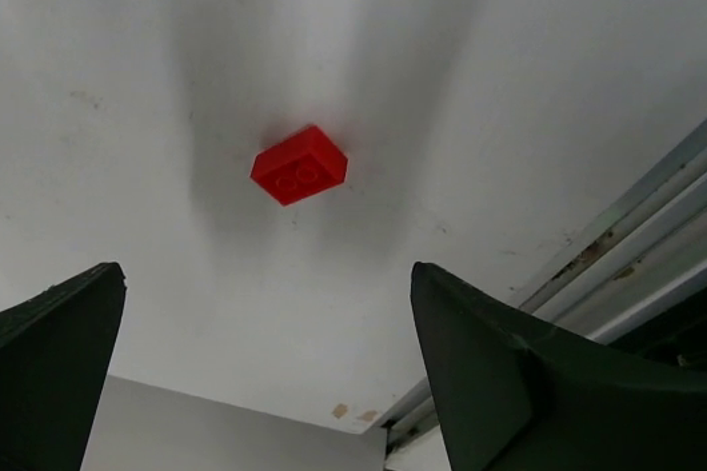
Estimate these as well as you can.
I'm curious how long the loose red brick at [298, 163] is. about 26 millimetres
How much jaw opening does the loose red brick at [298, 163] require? about 18 millimetres
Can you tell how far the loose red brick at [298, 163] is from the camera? about 146 millimetres
